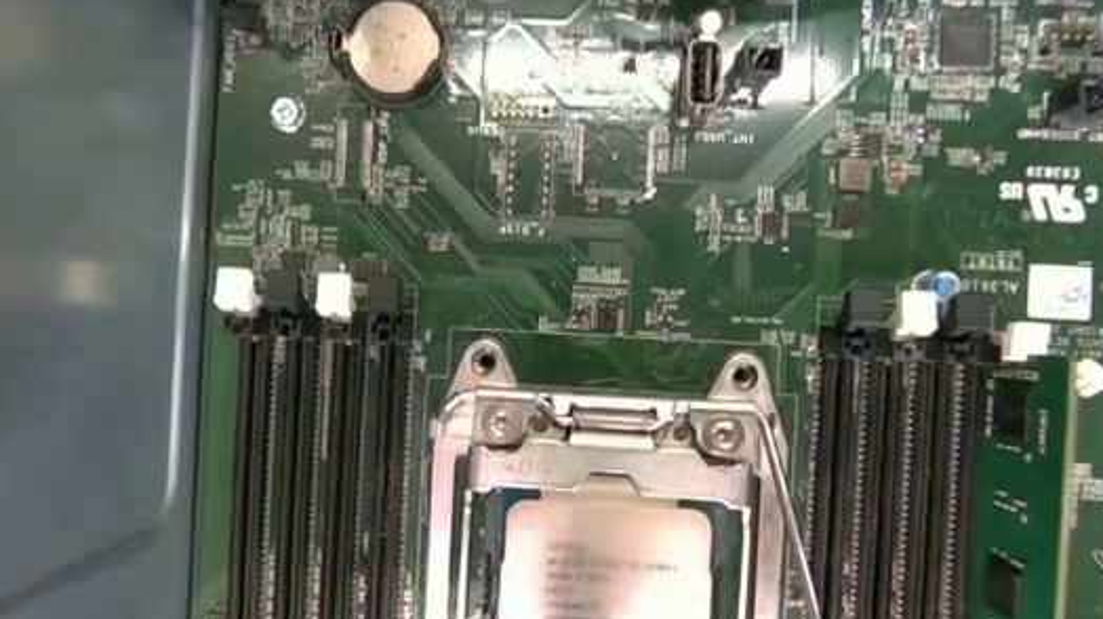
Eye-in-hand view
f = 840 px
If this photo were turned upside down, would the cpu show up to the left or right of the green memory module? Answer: Right
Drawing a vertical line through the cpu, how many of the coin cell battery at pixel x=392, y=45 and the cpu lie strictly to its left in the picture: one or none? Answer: One
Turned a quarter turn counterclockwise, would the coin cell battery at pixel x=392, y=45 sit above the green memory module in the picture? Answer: No
